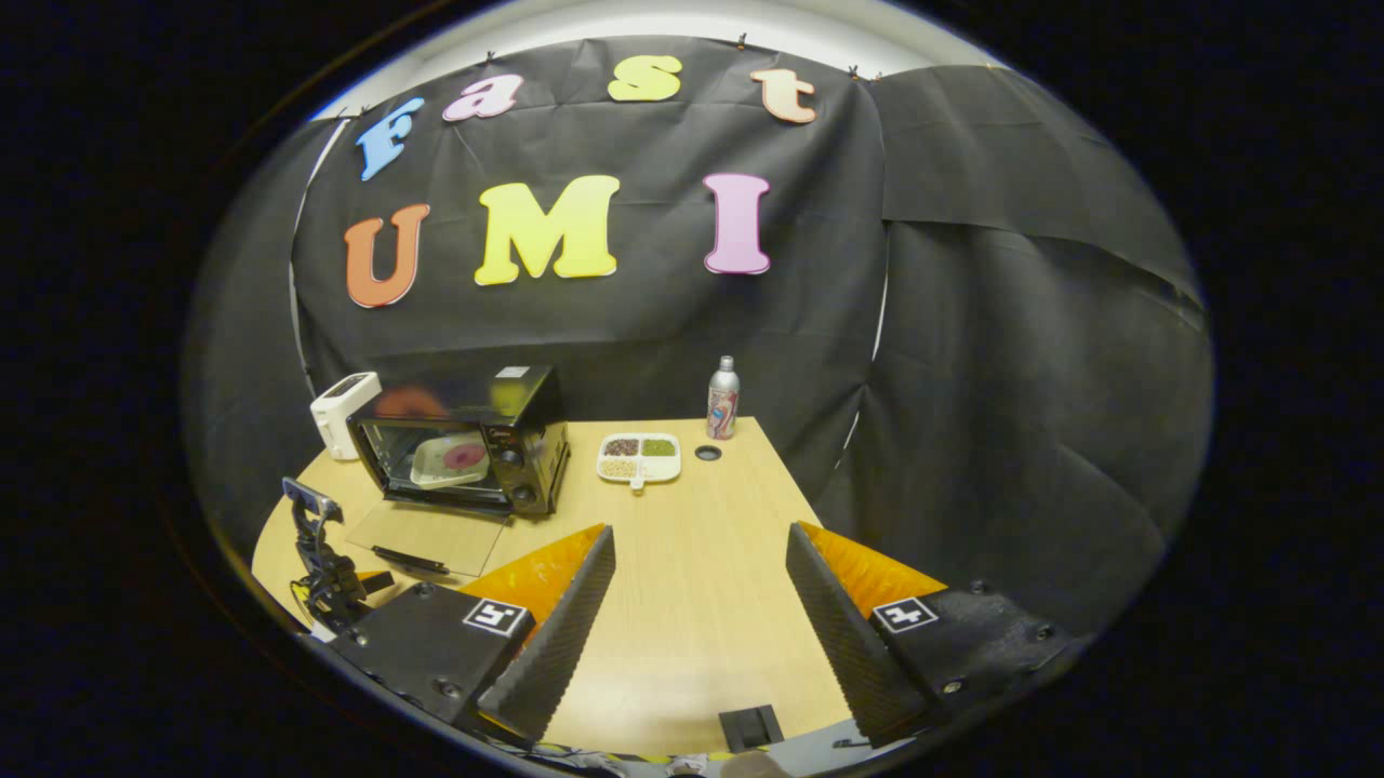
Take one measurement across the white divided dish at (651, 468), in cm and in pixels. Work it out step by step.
True size ≈ 15.9 cm
Opposite edges: (596, 461), (680, 461)
Apparent size = 680 - 596 = 84 px
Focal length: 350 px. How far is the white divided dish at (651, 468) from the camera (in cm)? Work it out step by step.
Distance from the camera = focal length × true size / apparent size = 350 × 15.9 / 84 = 66.2 cm
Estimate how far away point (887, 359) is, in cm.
79.9
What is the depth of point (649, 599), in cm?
35.3
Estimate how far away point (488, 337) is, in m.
0.691
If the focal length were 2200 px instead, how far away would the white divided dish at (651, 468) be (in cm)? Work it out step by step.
Distance from the camera = focal length × true size / apparent size = 2200 × 15.9 / 84 = 416.4 cm
